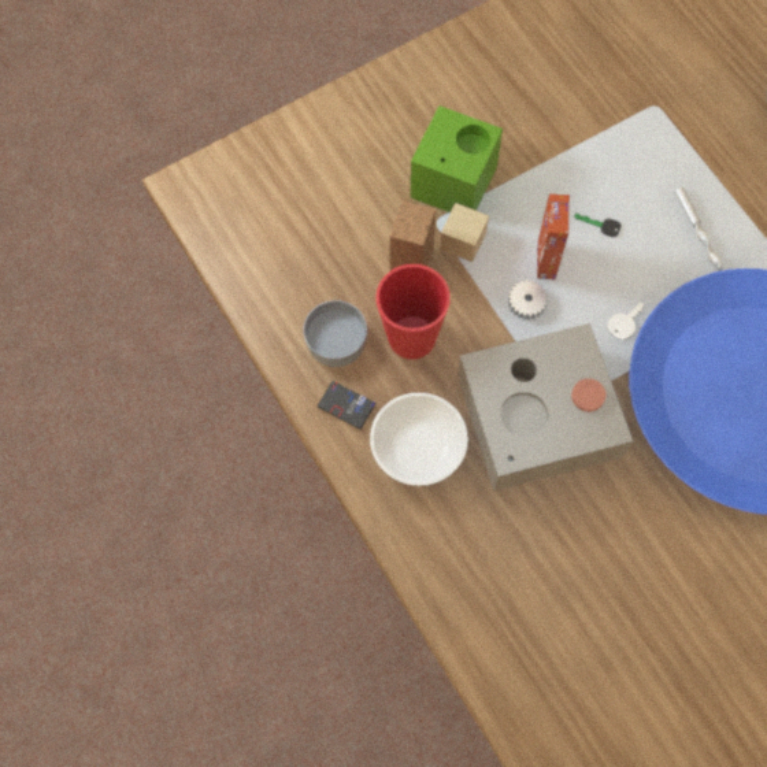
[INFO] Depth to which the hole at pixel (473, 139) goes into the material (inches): 0.7 inches
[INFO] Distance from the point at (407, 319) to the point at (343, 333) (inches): 2.8 inches
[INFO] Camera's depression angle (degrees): 69 degrees
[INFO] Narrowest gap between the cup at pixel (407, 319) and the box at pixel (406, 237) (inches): 1.1 inches
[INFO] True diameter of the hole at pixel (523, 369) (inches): 1.0 inches
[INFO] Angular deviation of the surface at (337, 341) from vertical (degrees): 90 degrees
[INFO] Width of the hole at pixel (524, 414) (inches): 1.8 inches
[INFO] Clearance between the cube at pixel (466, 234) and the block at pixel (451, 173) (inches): 0.3 inches
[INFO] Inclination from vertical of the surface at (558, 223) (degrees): 90 degrees
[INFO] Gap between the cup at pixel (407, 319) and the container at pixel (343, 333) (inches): 0.7 inches
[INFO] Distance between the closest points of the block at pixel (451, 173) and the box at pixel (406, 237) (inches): 1.9 inches
